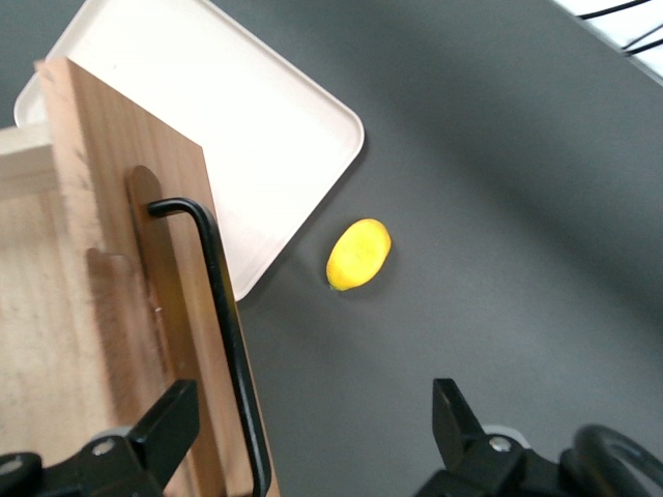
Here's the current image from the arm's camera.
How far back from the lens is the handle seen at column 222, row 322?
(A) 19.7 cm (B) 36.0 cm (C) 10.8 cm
(A) 19.7 cm
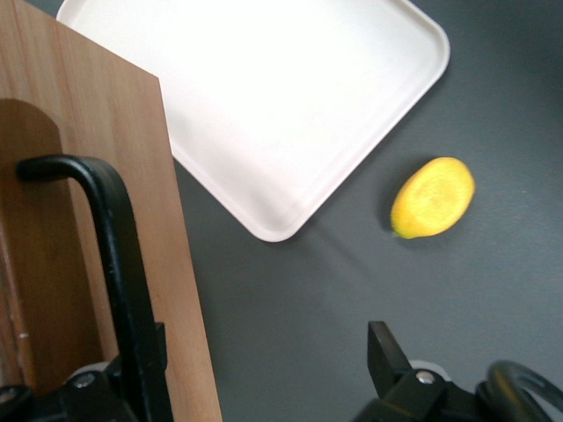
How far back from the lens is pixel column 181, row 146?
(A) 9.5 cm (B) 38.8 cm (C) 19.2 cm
(B) 38.8 cm
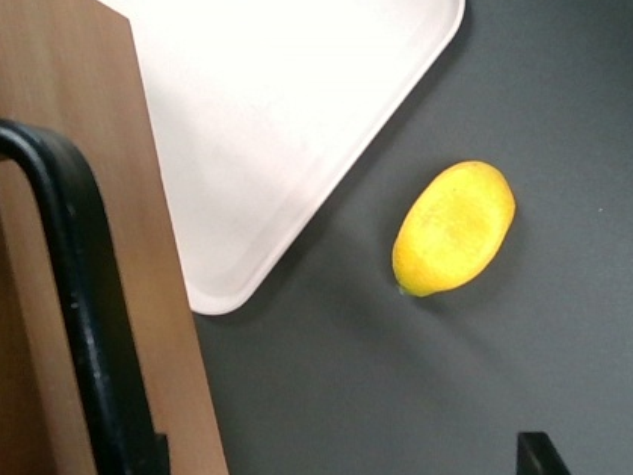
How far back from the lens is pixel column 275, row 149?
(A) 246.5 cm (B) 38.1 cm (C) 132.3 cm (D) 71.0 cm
(B) 38.1 cm
